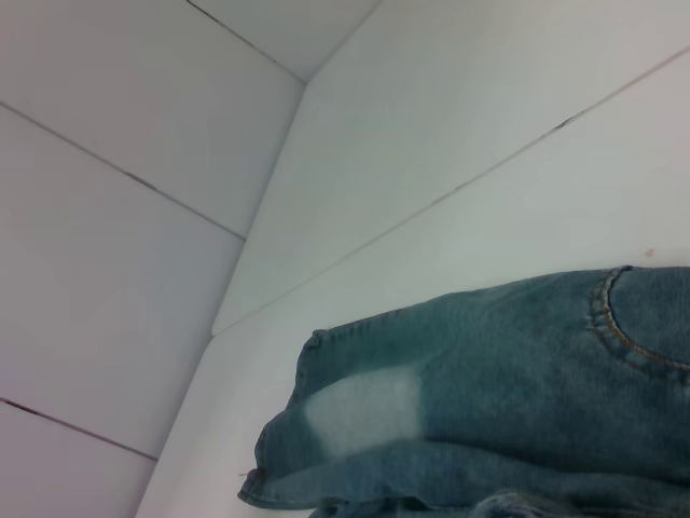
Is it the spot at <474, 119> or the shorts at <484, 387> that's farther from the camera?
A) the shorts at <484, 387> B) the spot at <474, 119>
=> B
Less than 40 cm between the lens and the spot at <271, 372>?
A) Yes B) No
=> B
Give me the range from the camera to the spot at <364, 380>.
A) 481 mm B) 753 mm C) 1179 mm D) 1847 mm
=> A
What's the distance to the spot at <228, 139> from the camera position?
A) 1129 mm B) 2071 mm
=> A
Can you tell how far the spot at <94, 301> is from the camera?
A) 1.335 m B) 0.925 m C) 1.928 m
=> B
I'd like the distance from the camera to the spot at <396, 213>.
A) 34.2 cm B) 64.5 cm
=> B
